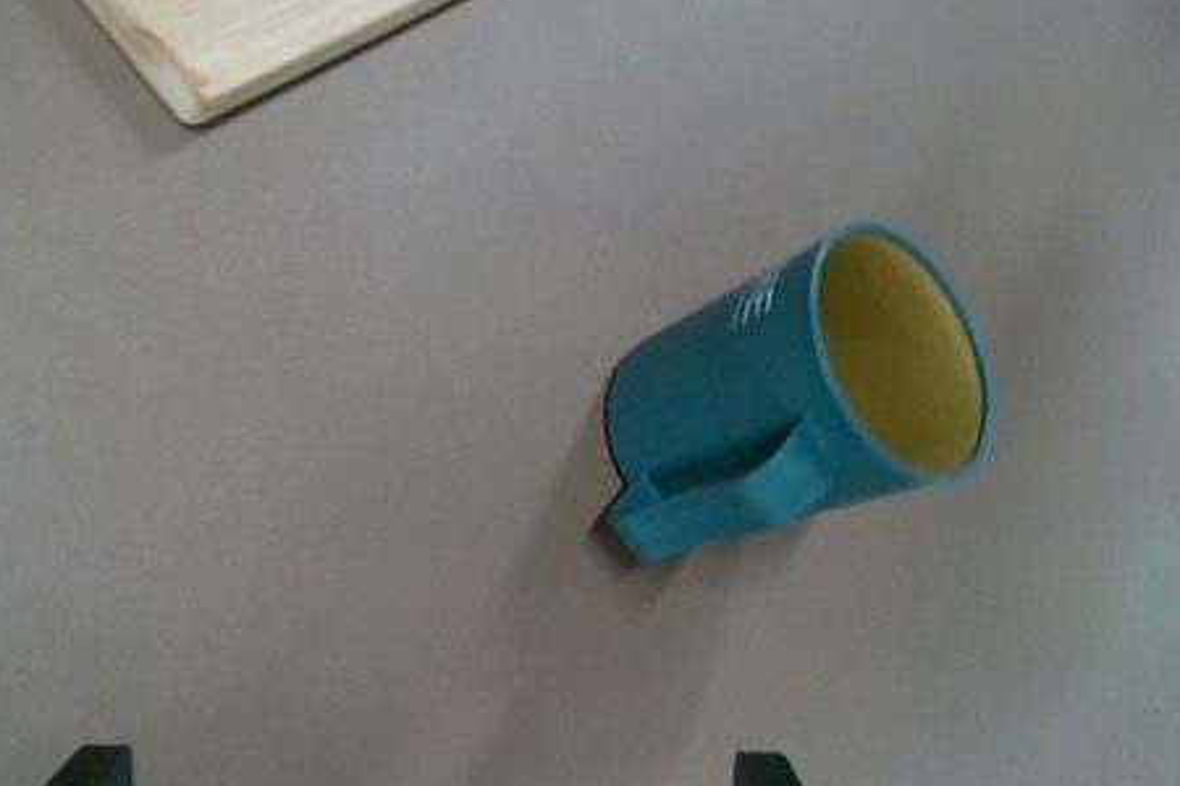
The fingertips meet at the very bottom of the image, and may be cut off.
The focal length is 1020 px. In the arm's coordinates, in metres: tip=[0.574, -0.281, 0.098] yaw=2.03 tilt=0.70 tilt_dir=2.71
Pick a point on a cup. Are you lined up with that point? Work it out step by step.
Cup: at (808, 394)
Going straight down, the gripper lands at: (228, 762)
Error right in the picture ≈ 0.123 m
Error up in the picture ≈ 0.091 m
Picture right, in the arm's axes = (cos(yaw), sin(yaw)) = (cos(2.03), sin(2.03)) = (-0.443, 0.896)
Picture up, in the arm's axes = (-sin(yaw), cos(yaw)) = (-0.896, -0.443)
Move = error right * picture right + error up * picture up = 0.123 * (-0.443, 0.896) + 0.091 * (-0.896, -0.443) = (-0.136, 0.070) m
New position = tip + move = (0.574, -0.281) + (-0.136, 0.070) = (0.438, -0.211) m
Length of the move = sqrt((-0.136)^2 + 0.070^2) = 0.153 m
Lined up (within 0.02 m)? 0.153 >= 0.02, so no
